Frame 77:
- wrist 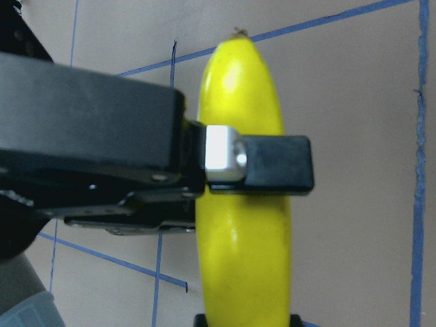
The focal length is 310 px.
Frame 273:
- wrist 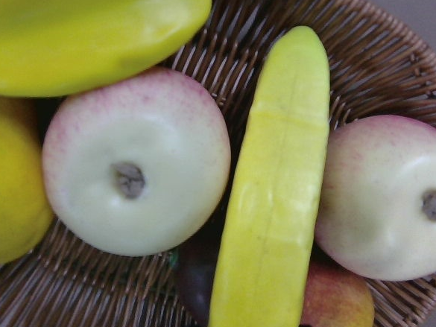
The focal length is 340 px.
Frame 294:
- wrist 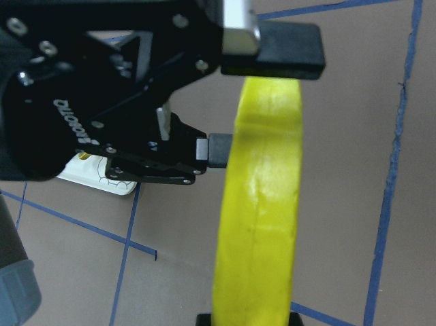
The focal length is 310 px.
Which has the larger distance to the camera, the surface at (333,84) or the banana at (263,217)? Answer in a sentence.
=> The surface at (333,84) is the farther one.
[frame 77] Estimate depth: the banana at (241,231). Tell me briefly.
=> Roughly 125 millimeters from the viewpoint.
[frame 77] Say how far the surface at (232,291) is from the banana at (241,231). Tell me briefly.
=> 24 millimeters or so.
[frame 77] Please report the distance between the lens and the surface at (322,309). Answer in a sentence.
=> The camera is 385 millimeters from the surface at (322,309).
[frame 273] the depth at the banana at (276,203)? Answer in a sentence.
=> It's about 119 millimeters away.
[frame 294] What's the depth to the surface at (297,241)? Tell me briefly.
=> 402 millimeters or so.
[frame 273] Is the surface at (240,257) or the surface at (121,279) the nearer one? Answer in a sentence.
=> The surface at (240,257) is nearer the lens.
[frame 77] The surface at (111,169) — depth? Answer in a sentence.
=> It's 84 millimeters away.
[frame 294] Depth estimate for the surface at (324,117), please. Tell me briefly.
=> About 405 millimeters.
